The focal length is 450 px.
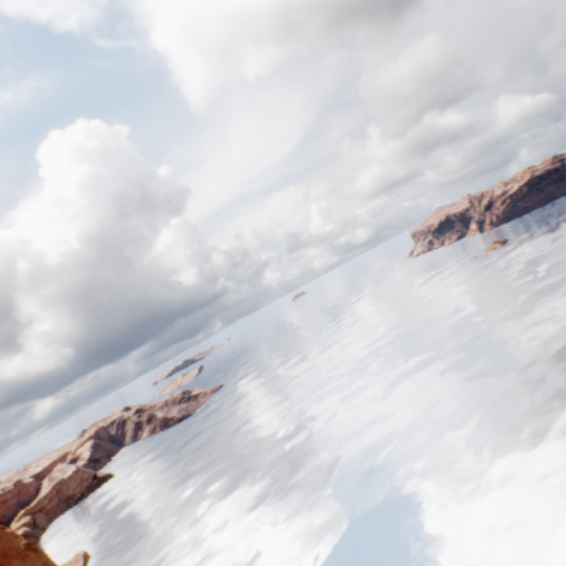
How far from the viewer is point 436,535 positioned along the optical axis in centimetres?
3756

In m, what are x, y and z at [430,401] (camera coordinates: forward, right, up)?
(62.03, 20.52, -16.35)

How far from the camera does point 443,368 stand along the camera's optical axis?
70570mm

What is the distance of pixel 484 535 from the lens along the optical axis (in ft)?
114

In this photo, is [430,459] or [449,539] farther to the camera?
[430,459]

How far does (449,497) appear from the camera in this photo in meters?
41.2

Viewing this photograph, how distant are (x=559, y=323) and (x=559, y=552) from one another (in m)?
41.5

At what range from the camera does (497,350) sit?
66.3 meters

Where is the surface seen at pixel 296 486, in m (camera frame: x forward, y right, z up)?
(59.47, 1.89, -26.70)

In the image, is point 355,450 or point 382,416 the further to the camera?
point 382,416

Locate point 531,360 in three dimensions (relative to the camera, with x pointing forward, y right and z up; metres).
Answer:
(57.68, 32.14, -9.99)

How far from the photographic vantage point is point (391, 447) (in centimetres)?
5568

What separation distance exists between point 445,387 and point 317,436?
21391 millimetres

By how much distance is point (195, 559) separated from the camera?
5531 centimetres

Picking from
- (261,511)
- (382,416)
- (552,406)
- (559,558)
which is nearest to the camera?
(559,558)

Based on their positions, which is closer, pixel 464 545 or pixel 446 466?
pixel 464 545

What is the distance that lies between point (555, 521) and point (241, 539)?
35.3 metres

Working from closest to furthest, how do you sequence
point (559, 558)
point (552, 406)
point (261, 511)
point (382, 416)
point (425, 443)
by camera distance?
point (559, 558)
point (552, 406)
point (425, 443)
point (261, 511)
point (382, 416)

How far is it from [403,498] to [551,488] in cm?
1390

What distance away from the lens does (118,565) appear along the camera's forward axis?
65.8 metres

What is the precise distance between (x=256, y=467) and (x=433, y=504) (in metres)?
37.3

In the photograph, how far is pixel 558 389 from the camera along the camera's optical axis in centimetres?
4811

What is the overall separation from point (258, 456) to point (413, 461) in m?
34.6
